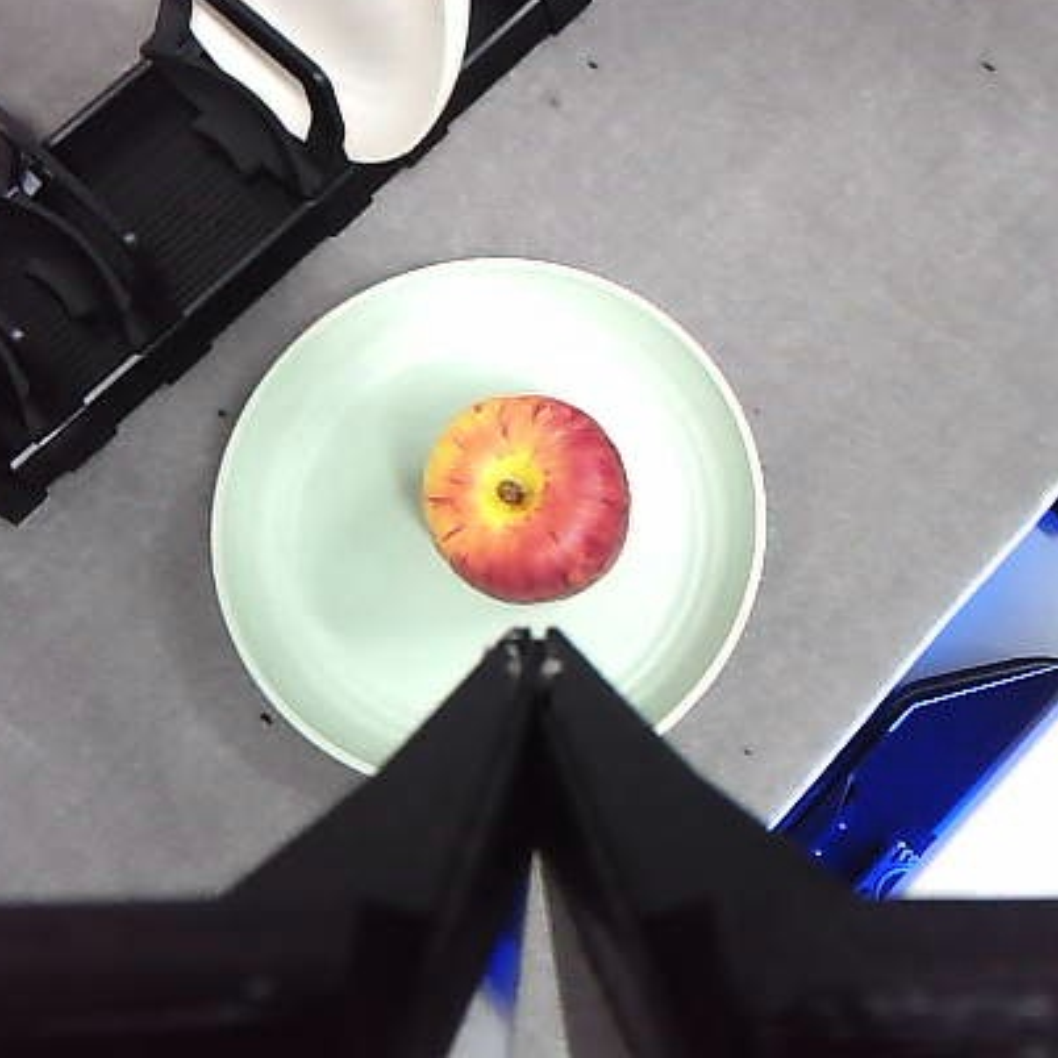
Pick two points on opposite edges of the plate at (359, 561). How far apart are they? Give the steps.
Actual span ≈ 20.1 cm
Edges: (210, 546), (760, 466)
Span in pixels = √((760 - 210)² + (546 - 466)²) = 556 px
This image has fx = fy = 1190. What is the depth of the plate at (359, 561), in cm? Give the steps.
Depth = focal length · actual span / span in pixels = 1190 · 20.1 / 556 = 43.0 cm
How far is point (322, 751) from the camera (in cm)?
43.3
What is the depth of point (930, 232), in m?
0.48
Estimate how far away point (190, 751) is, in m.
0.44
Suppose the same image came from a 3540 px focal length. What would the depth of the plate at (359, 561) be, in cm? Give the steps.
Depth = focal length · actual span / span in pixels = 3540 · 20.1 / 556 = 128.0 cm
